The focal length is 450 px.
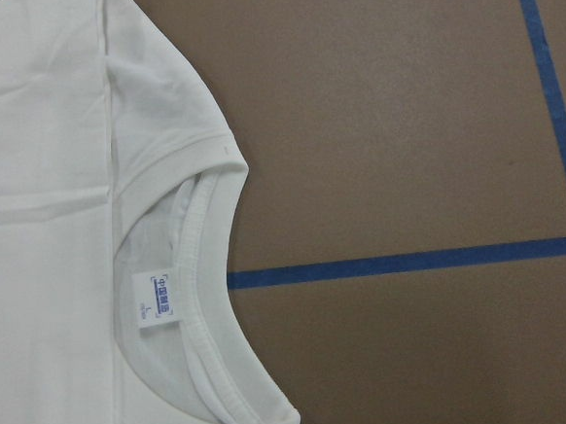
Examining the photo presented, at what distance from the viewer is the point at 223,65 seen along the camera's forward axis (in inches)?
11.79

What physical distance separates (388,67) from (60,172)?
8.66 inches

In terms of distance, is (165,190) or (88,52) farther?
(88,52)

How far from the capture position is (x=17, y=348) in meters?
0.26

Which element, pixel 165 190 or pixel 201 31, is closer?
pixel 165 190

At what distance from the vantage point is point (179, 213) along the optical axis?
0.27m

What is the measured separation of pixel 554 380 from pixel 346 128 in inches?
6.99

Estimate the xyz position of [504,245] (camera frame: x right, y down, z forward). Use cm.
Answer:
(12.3, 1.9, 24.8)

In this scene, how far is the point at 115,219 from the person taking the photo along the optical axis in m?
0.28

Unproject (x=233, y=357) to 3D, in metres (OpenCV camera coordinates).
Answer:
(-0.027, 0.080, 0.247)

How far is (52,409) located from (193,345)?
0.08 metres

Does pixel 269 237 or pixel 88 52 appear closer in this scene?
pixel 269 237

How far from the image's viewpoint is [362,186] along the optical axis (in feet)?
0.87

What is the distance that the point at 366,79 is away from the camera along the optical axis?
285 mm

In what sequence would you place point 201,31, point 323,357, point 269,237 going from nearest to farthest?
point 323,357
point 269,237
point 201,31

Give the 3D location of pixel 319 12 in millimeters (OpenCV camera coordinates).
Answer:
(25, -135, 302)

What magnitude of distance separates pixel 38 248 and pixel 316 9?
9.28 inches

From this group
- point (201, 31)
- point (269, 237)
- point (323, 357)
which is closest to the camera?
point (323, 357)

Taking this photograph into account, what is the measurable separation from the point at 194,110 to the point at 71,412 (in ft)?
0.62

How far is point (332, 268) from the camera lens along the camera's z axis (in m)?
0.26

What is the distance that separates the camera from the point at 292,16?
0.30 meters

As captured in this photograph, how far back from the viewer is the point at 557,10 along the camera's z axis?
0.928 ft
